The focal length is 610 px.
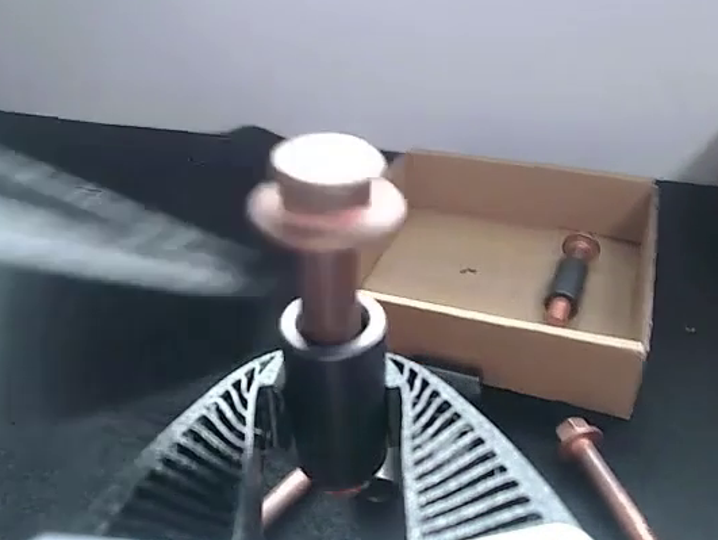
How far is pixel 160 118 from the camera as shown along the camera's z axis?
57.9cm

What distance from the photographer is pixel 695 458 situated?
10.24 inches

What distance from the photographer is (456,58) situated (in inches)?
18.07

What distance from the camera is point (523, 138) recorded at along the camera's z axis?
0.47 m

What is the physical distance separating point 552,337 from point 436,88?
0.891 feet

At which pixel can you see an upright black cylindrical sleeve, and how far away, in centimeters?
(336, 425), 11.5 centimeters

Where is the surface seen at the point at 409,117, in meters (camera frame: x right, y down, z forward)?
(0.040, -0.124, 0.497)

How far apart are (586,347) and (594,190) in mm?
154

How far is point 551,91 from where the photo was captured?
450 mm

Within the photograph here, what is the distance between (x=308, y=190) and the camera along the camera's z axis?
79 millimetres

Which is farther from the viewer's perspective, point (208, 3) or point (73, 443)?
point (208, 3)

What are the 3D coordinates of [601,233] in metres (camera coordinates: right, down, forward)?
(0.155, -0.023, 0.394)

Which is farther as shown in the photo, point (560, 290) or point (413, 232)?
point (413, 232)

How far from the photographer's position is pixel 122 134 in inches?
23.78

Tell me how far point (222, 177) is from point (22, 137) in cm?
25.1

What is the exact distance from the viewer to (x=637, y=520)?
229 millimetres

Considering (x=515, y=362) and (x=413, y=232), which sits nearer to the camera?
(x=515, y=362)

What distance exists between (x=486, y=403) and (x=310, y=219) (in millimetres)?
234
